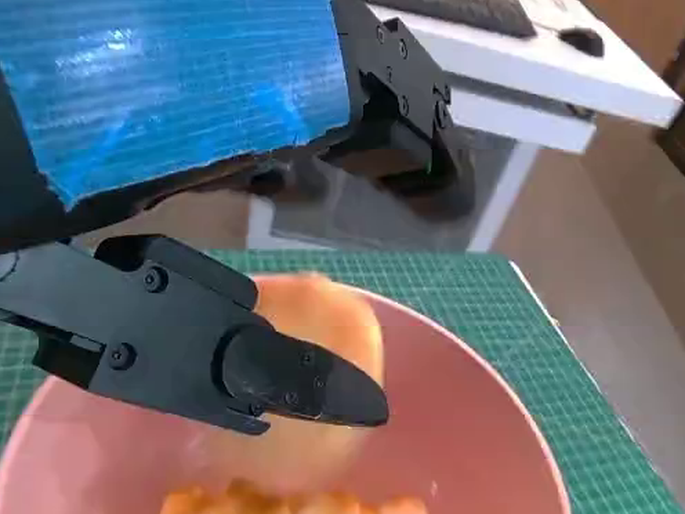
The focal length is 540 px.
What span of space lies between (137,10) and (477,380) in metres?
0.22

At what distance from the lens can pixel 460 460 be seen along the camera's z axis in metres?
0.24

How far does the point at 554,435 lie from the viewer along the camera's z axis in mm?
345

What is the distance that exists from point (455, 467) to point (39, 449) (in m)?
0.17

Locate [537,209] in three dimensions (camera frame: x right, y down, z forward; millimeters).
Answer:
(766, -186, 2103)

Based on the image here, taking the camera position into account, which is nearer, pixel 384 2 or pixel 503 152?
pixel 384 2

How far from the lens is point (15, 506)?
0.519 ft

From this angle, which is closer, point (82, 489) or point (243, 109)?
point (243, 109)

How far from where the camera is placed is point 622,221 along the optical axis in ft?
7.20

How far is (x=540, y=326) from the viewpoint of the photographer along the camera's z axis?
0.43 meters

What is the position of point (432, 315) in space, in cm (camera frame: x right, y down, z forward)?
(7.0, 4.5, 41.4)

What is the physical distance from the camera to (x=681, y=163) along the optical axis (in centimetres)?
254.8

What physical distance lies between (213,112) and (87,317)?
3.4cm

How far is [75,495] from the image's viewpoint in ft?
0.61

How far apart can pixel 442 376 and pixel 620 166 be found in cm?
279.3

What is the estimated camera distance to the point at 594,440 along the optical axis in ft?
1.15

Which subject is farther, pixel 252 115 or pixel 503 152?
pixel 503 152
